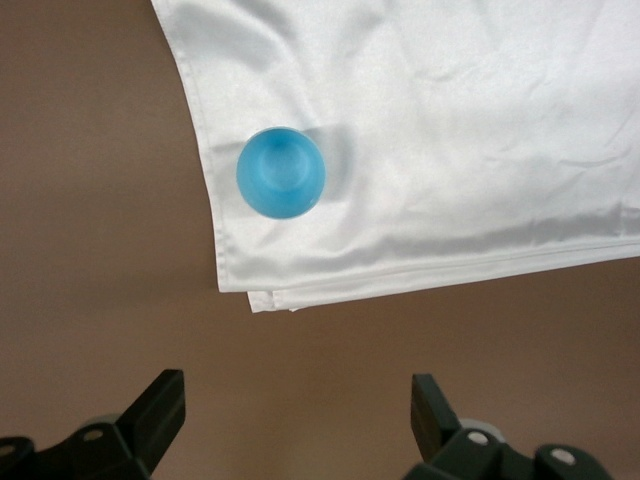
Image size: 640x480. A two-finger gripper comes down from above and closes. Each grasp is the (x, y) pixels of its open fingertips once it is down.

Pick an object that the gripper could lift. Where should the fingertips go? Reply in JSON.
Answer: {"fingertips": [[243, 138], [323, 202]]}

